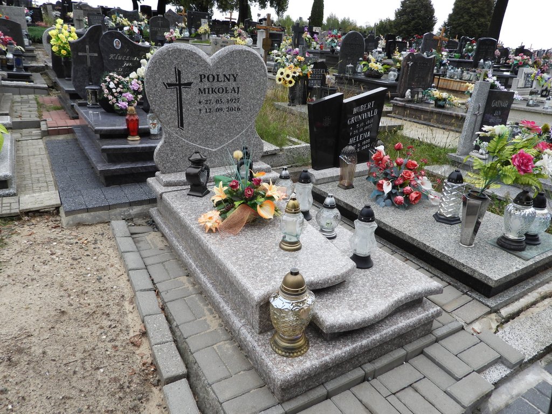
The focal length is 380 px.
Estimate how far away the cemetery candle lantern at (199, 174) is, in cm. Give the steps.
Endpoints: (197, 151), (197, 196)
Real size ≈ 31.5 cm
Size in pixels = 196 − 151 = 45 px
Depth = focal length × real size ÷ size in pixels = 380 × 31.5 ÷ 45 = 266.0 cm
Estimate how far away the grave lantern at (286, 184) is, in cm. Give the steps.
Endpoints: (285, 166), (285, 201)
Real size ≈ 25.5 cm
Size in pixels = 201 − 166 = 35 px
Depth = focal length × real size ÷ size in pixels = 380 × 25.5 ÷ 35 = 276.9 cm
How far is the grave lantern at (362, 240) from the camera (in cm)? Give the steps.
Endpoints: (366, 204), (362, 269)
Real size ≈ 33.5 cm
Size in pixels = √((366 − 362)² + (269 − 204)²) = 65 px
Depth = focal length × real size ÷ size in pixels = 380 × 33.5 ÷ 65 = 195.8 cm
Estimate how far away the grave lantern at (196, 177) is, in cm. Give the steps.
Endpoints: (197, 151), (197, 196)
Real size ≈ 31.5 cm
Size in pixels = 196 − 151 = 45 px
Depth = focal length × real size ÷ size in pixels = 380 × 31.5 ÷ 45 = 266.0 cm
